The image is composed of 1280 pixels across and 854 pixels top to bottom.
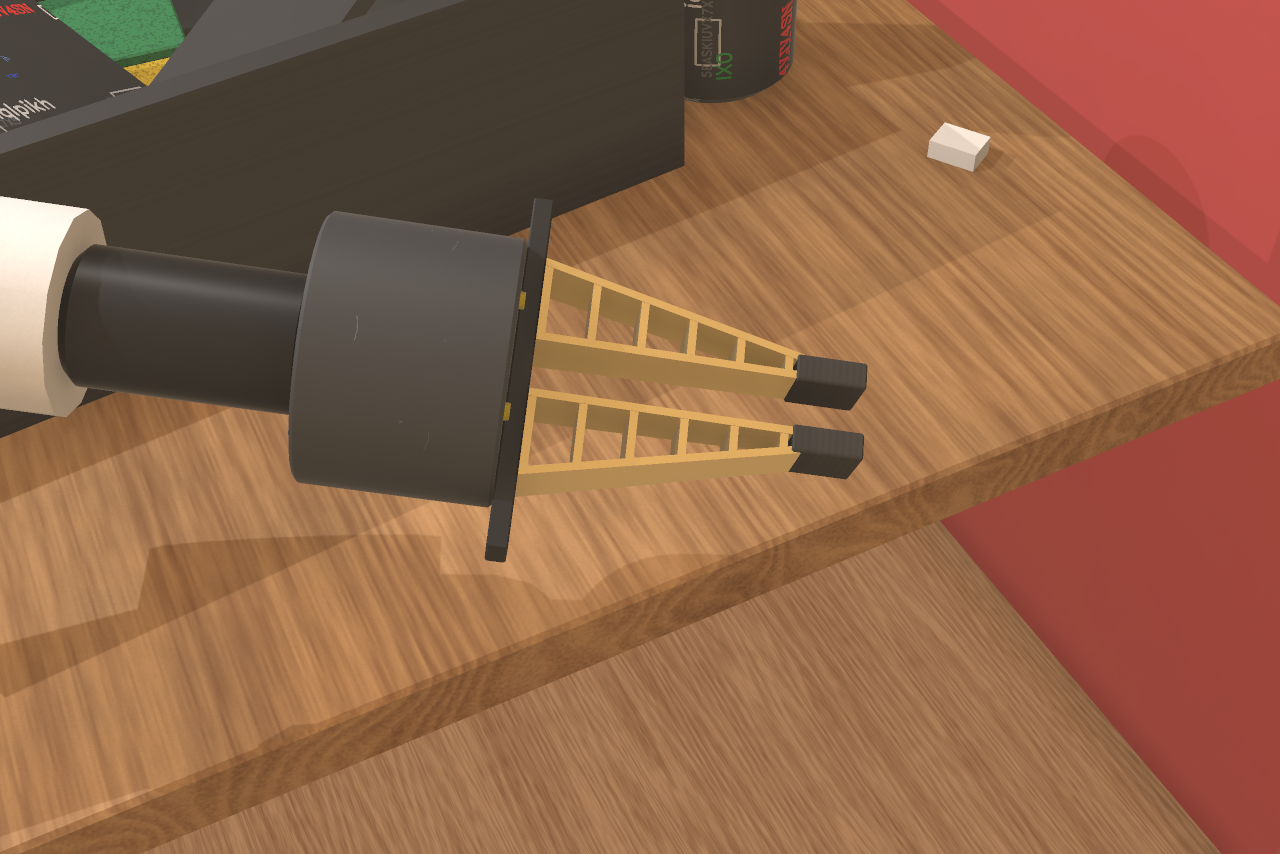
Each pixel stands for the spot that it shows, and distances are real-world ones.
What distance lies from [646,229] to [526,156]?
6.4 cm

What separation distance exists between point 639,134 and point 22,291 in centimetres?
34.6

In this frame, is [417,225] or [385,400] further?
[417,225]

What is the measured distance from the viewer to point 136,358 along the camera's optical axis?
411mm

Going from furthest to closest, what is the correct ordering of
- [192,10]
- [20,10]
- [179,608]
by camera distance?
[192,10] → [20,10] → [179,608]

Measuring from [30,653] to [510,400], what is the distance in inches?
8.59

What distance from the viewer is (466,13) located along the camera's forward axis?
1.955 feet

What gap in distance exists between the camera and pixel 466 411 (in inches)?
15.70

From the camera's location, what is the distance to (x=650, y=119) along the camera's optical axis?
685mm

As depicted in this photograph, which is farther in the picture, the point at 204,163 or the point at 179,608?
the point at 204,163

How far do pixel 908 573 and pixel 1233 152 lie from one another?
55.1 cm

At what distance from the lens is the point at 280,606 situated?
1.759 ft

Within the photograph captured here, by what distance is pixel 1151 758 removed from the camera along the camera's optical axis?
46.93 inches

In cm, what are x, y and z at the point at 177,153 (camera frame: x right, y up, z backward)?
(-17.2, 10.2, -56.4)

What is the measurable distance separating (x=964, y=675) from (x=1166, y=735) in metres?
0.17

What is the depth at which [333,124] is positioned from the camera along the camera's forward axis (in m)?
0.59

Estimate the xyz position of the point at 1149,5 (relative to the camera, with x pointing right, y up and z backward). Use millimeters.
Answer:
(306, 253, -910)

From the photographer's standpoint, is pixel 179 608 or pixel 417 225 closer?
pixel 417 225

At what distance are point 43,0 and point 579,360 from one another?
50.5 centimetres

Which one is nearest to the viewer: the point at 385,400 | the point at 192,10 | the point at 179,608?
the point at 385,400

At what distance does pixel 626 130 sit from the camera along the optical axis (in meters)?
0.68

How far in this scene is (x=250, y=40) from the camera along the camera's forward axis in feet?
2.20

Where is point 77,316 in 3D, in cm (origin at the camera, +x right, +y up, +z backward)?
(-15.1, 3.0, -40.7)
